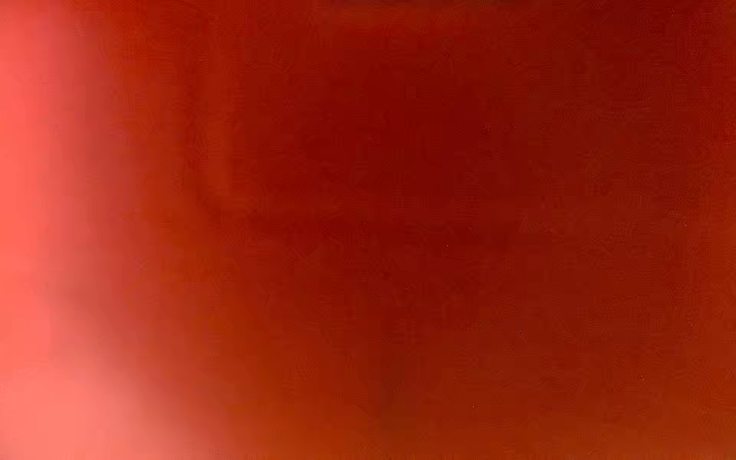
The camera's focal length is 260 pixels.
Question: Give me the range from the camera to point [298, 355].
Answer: I'd say 4.6 centimetres.

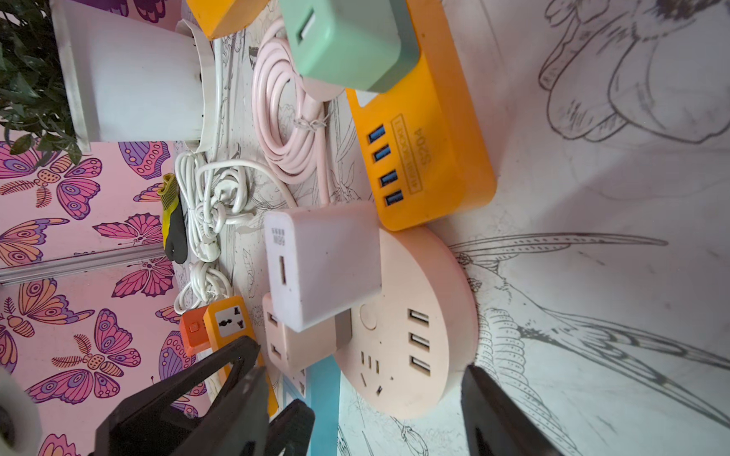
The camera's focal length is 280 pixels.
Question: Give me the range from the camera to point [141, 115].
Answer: I'd say 34.2 centimetres.

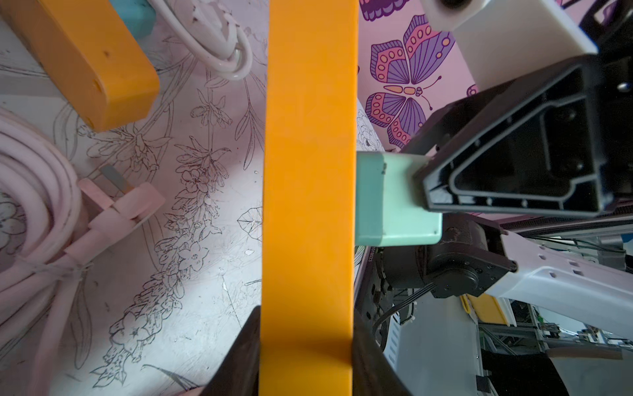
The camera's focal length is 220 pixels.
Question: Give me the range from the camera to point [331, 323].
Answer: I'd say 6.7 centimetres.

